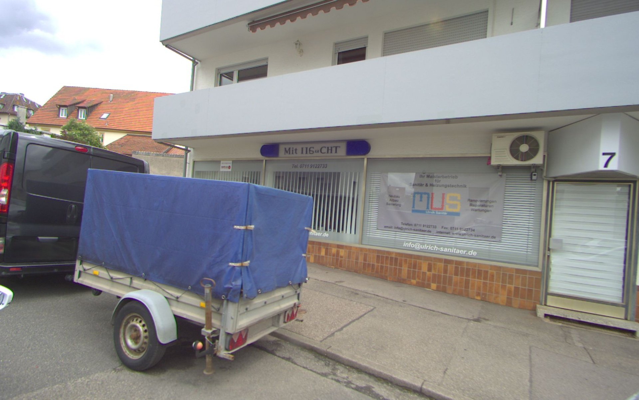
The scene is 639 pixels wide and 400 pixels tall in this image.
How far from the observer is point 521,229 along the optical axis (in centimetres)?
590

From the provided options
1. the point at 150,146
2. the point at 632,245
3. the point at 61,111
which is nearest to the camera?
the point at 632,245

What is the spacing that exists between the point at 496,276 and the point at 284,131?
4.93 m

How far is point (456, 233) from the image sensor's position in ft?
21.2

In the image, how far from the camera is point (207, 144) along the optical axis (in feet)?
31.6

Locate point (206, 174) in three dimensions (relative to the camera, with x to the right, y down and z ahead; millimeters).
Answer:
(-3655, -1050, 10477)

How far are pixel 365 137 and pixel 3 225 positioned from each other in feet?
19.4

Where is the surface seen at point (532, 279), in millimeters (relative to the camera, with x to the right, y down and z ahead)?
(3692, 1182, 5724)

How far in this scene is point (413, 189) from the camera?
6.90m

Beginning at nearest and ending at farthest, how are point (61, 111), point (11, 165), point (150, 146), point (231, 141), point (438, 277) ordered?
point (11, 165) → point (438, 277) → point (231, 141) → point (150, 146) → point (61, 111)

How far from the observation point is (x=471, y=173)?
20.8 ft

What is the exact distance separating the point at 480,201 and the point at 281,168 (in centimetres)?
489

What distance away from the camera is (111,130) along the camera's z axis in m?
39.7

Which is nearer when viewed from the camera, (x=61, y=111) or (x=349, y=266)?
(x=349, y=266)

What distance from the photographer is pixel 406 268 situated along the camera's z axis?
6.85 metres

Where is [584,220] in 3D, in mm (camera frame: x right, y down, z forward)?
(4388, 191, 5470)

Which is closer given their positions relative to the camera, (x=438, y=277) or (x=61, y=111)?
(x=438, y=277)

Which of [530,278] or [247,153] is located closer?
[530,278]

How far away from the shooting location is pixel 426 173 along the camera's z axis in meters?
6.78

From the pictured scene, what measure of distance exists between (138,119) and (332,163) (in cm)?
4179

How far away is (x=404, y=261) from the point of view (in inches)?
271

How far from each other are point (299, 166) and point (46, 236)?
5.37m

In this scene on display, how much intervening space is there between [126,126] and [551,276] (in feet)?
150
